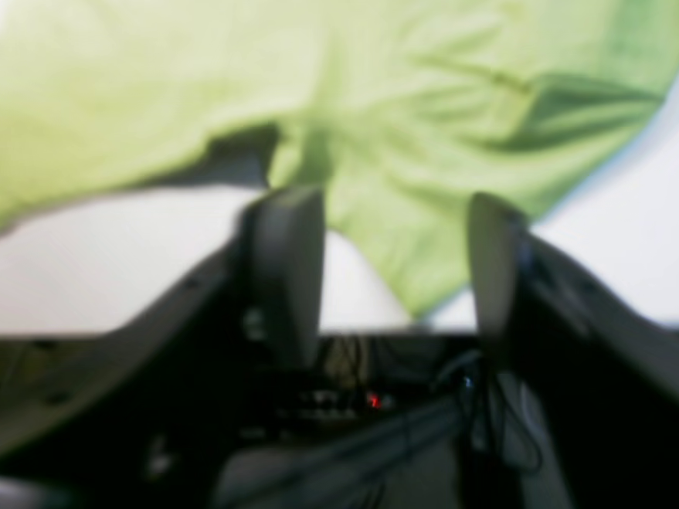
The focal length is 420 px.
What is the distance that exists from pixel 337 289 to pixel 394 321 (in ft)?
0.122

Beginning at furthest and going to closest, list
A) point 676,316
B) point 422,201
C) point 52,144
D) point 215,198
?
point 52,144 > point 215,198 > point 422,201 > point 676,316

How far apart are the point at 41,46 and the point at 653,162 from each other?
0.514 meters

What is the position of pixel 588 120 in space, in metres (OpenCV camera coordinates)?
(0.107, -0.058, 0.171)

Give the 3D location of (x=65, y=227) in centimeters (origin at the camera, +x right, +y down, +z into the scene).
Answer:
(-21.9, -2.2, 37.2)

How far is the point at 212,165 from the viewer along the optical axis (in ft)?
0.954

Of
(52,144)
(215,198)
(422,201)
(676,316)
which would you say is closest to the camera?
(676,316)

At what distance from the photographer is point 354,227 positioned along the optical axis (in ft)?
0.741

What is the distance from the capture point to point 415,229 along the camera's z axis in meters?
0.206

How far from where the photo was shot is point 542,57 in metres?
0.182

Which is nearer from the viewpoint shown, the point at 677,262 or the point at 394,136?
the point at 677,262

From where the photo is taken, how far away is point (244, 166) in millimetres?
276

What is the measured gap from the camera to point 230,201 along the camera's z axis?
10.92 inches

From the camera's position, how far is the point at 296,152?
0.241 m

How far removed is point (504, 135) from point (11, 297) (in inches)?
16.81

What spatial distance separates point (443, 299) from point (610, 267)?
72mm

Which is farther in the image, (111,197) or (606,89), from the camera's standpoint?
(111,197)

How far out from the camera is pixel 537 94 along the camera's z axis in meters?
0.177

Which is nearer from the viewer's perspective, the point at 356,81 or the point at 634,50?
the point at 634,50

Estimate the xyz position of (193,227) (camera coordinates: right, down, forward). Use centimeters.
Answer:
(-9.4, -1.8, 29.2)

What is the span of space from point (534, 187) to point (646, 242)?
50 millimetres

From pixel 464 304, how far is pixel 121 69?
1.086ft

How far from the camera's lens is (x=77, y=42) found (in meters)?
0.399
